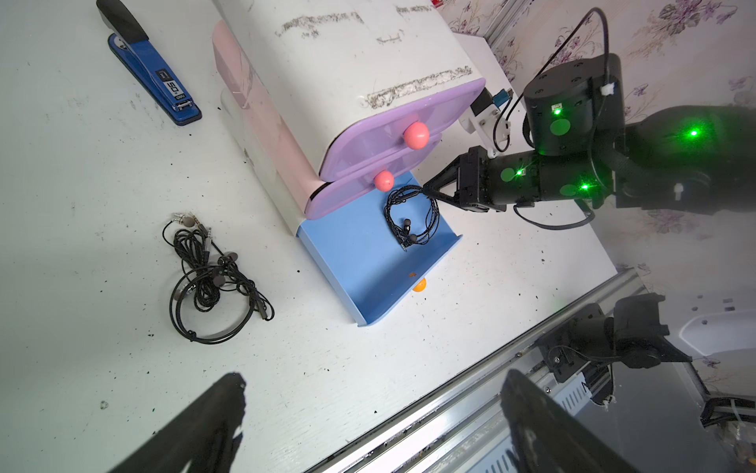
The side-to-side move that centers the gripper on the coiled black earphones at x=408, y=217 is 59 mm right.
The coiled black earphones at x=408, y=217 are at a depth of 441 mm.
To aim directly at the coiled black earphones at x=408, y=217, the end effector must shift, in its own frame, down.
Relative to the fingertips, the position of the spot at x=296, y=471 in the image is lower.
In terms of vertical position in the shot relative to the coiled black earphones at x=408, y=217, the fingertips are further down.
